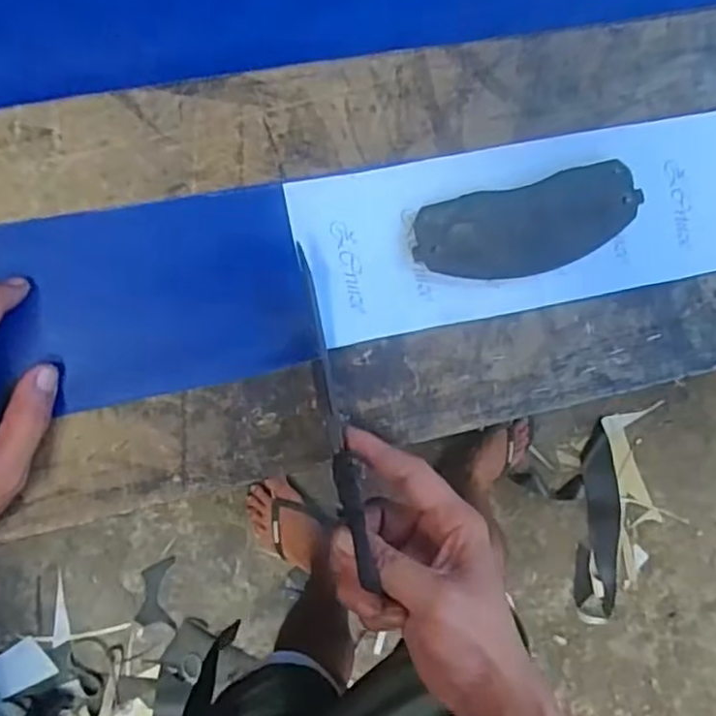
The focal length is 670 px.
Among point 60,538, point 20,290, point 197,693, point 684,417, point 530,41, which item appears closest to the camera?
point 20,290

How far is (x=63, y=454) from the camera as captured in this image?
390 mm

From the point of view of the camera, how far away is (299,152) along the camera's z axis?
40.5 cm

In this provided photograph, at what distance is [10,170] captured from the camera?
0.379 meters

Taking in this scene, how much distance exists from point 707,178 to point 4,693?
140.3 centimetres

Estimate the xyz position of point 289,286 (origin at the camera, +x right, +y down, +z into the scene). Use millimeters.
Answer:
(-41, -43, 405)

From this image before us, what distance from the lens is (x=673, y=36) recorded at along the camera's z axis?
440 mm

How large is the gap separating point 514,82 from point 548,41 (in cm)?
3.6

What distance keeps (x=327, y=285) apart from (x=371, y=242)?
0.039m

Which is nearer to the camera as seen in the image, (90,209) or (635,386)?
(90,209)

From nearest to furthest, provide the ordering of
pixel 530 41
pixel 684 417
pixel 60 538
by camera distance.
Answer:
pixel 530 41 → pixel 60 538 → pixel 684 417

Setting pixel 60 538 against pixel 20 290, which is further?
pixel 60 538

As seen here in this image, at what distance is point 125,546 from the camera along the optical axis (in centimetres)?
126.1

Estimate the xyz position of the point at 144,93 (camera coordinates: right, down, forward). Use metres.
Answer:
(-0.124, -0.154, 0.390)

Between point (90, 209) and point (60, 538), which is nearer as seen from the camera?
point (90, 209)

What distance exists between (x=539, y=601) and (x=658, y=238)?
1102 mm

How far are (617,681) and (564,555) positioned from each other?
30.3 centimetres

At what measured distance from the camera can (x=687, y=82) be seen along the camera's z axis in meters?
0.443

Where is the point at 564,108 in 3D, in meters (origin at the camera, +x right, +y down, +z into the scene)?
(0.133, -0.161, 0.431)

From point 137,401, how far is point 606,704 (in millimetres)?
1398

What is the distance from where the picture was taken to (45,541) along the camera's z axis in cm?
126.5

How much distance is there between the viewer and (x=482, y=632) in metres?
0.337

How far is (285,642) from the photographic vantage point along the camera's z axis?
95.8 cm
